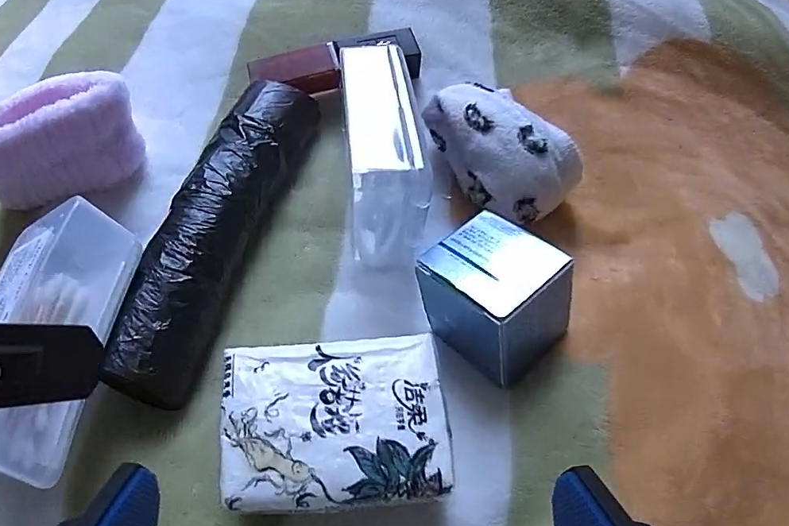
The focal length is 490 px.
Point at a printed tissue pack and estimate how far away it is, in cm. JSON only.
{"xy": [337, 419], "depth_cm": 12.9}
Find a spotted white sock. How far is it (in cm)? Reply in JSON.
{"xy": [504, 157], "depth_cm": 16.7}
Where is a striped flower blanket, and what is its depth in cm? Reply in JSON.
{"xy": [710, 284], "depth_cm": 15.6}
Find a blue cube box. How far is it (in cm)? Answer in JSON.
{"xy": [500, 300], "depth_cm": 13.3}
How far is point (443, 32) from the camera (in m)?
0.222
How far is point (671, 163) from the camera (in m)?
0.187
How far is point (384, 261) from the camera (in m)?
0.180
